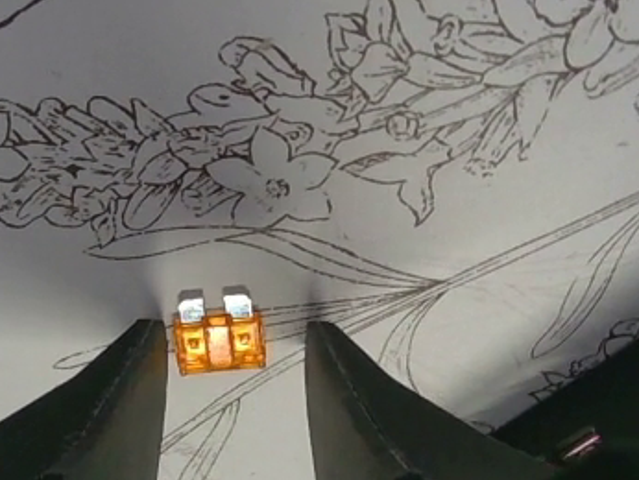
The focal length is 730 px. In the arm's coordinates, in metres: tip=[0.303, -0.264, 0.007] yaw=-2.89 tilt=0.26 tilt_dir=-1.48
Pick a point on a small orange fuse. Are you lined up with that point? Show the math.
Small orange fuse: pixel (217, 340)
Spot straight below the gripper: (210, 333)
Offset right in the picture ≈ 0.001 m
Offset up in the picture ≈ 0.001 m
Picture right, in the arm's axes = (cos(yaw), sin(yaw)) = (cos(-2.89), sin(-2.89)) = (-0.969, -0.249)
Picture up, in the arm's axes = (-sin(yaw), cos(yaw)) = (0.249, -0.969)
Move = offset right × picture right + offset up × picture up = 0.001 × (-0.969, -0.249) + 0.001 × (0.249, -0.969) = (-0.001, -0.001) m
New position = tip + move = (0.303, -0.264) + (-0.001, -0.001) = (0.302, -0.265) m
Length of the move = √((-0.001)² + (-0.001)²) = 0.001 m
Lined up (within 0.02 m)? 0.001 < 0.02, so yes
